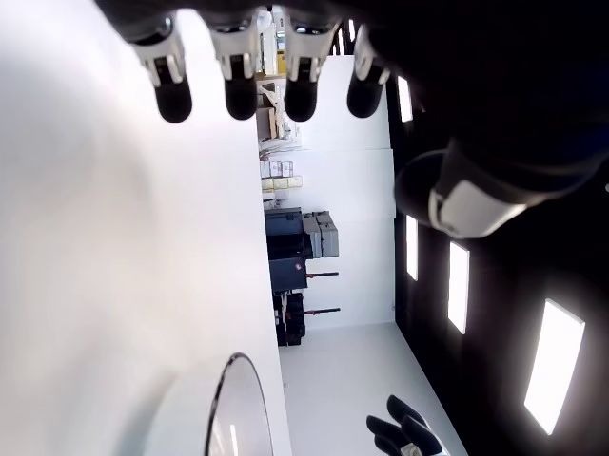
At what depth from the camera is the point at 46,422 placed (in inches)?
3.07

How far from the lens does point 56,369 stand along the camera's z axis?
0.090 m

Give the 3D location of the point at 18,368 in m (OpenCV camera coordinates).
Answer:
(-0.071, 0.035, 0.072)

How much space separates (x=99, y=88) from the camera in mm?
122

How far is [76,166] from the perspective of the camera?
11.0cm

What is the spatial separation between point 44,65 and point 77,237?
0.184 feet

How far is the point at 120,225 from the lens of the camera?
0.142 m

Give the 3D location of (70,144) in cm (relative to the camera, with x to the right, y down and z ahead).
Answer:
(-7.3, -2.7, 10.6)

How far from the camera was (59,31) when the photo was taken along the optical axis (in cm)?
8.9

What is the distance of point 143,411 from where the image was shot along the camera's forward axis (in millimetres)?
142

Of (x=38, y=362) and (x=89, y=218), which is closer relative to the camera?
(x=38, y=362)

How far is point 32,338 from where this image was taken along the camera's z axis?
81 mm

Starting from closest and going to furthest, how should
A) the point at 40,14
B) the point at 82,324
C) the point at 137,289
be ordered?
the point at 40,14, the point at 82,324, the point at 137,289

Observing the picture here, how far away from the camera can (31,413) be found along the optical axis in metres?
0.073

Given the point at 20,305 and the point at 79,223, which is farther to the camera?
the point at 79,223

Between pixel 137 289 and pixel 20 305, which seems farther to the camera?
pixel 137 289

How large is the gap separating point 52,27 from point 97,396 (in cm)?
12.0

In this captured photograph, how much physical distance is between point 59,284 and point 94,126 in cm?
5.7

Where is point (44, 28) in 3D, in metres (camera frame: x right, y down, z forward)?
(-0.075, -0.059, 0.081)

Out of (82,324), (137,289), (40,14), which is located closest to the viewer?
(40,14)

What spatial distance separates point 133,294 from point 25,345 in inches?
2.90

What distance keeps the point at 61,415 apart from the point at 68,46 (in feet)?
0.371

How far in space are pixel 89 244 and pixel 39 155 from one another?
1.54 inches
